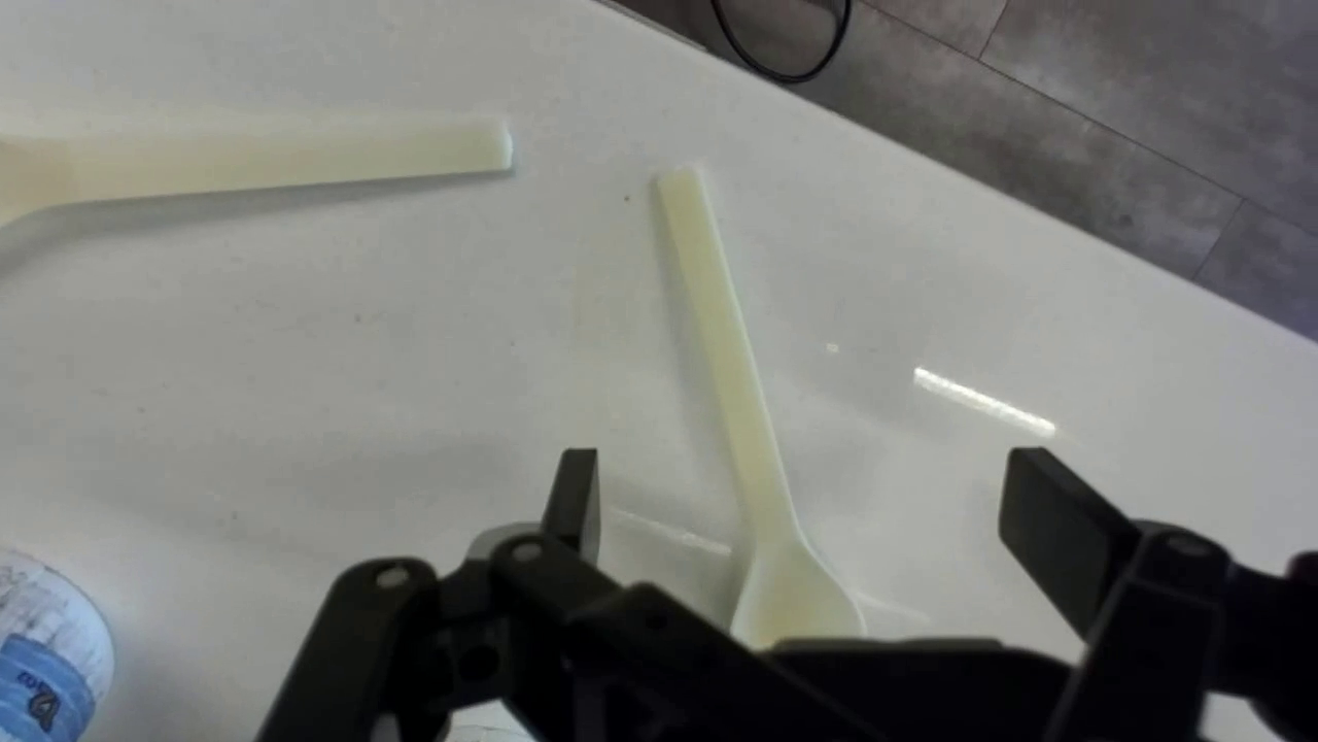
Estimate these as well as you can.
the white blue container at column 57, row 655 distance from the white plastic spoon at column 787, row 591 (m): 0.18
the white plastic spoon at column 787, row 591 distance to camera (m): 0.21
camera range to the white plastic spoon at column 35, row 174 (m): 0.16
